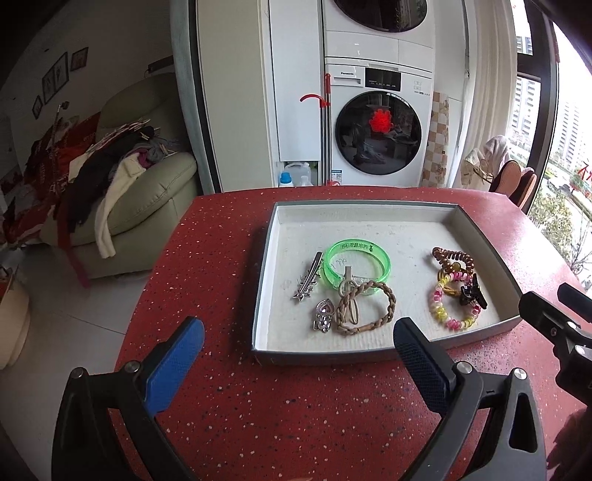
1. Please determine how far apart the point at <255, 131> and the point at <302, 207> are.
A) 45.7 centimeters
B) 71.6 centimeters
B
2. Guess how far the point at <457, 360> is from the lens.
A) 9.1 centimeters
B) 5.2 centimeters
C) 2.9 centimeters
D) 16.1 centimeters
D
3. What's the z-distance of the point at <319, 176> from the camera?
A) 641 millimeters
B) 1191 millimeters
B
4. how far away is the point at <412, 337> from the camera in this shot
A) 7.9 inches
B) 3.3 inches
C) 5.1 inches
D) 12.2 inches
B
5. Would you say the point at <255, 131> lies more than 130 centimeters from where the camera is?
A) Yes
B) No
B
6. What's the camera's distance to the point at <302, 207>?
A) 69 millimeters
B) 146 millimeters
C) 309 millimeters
C
